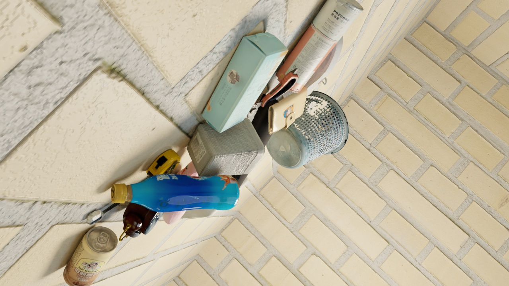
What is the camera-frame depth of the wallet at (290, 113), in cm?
84.0
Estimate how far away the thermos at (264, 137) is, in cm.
88.3
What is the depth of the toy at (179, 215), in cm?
75.4
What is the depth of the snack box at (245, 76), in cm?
61.4
